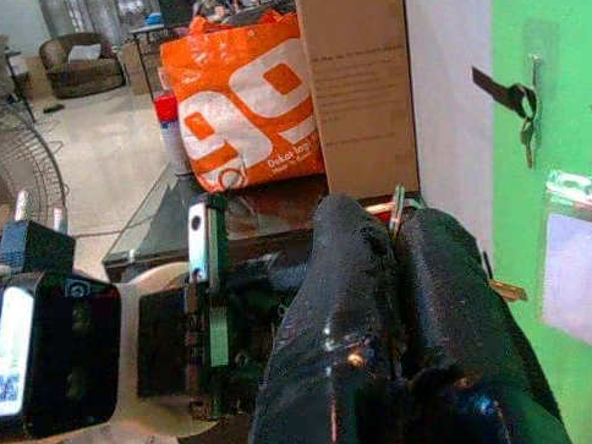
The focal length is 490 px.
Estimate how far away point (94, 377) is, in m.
0.150
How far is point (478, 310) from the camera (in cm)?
6.5
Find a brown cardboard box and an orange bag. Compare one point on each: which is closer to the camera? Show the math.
Brown cardboard box: at (374, 65), depth: about 81.5 cm
Orange bag: at (239, 80), depth: about 90.5 cm
Comparison: 81.5 < 90.5
Closer to the camera: brown cardboard box
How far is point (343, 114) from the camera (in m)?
0.842
